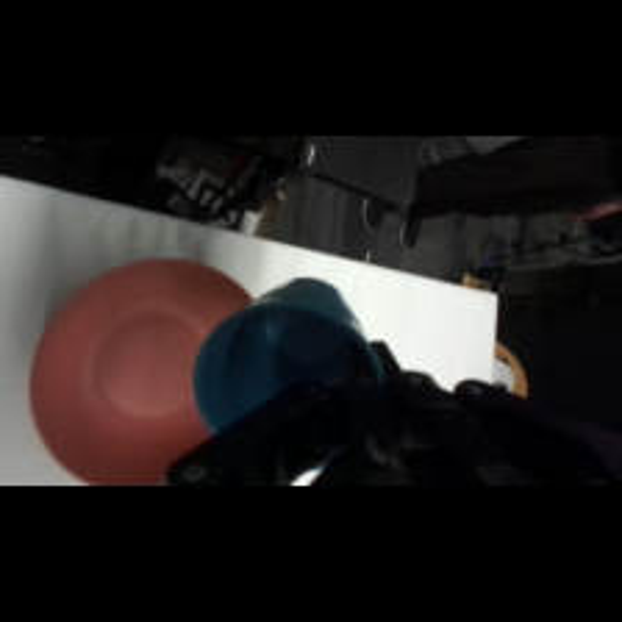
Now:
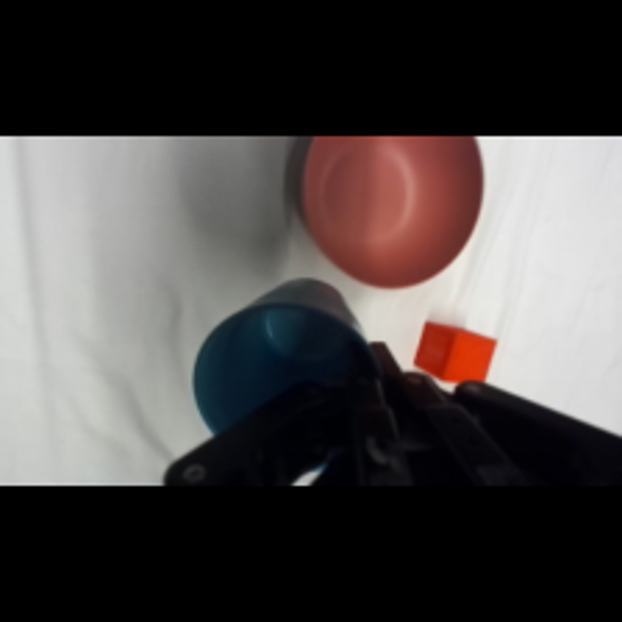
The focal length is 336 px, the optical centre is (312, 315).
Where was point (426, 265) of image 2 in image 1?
hidden
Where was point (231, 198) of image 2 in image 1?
out of view
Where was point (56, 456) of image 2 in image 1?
out of view
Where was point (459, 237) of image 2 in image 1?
hidden
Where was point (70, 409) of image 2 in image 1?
out of view
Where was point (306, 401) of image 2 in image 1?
on the gripper
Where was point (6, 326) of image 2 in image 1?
out of view
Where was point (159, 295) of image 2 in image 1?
out of view
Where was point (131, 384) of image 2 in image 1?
out of view
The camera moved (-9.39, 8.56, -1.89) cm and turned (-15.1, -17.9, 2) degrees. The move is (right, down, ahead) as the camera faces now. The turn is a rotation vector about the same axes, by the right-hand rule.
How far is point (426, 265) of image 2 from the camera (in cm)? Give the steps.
Same point in image 1: hidden, so can't triangulate
Estimated depth ≈ 33.2 cm
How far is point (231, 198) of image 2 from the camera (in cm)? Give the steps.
Same point in image 1: out of view, so can't triangulate
Estimated depth ≈ 31.0 cm
